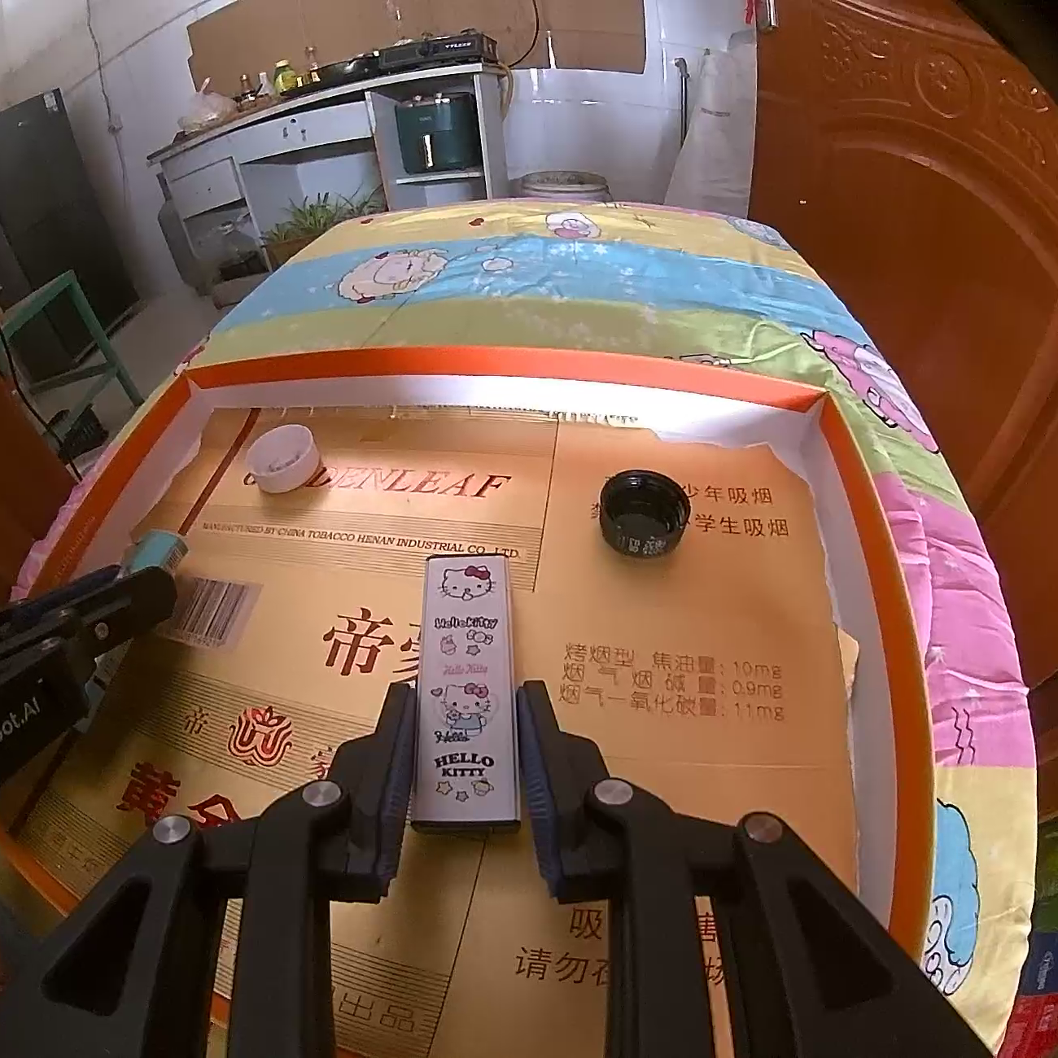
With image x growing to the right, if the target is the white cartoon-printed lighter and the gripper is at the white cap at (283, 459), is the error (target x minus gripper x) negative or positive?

positive

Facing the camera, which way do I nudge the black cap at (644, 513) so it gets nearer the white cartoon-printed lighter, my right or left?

right

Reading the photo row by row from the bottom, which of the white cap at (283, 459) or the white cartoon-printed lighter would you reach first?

the white cartoon-printed lighter

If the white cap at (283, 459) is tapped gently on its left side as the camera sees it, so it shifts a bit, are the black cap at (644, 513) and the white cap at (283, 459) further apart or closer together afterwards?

closer together

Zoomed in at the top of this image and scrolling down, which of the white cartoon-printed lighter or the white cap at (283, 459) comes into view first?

the white cap

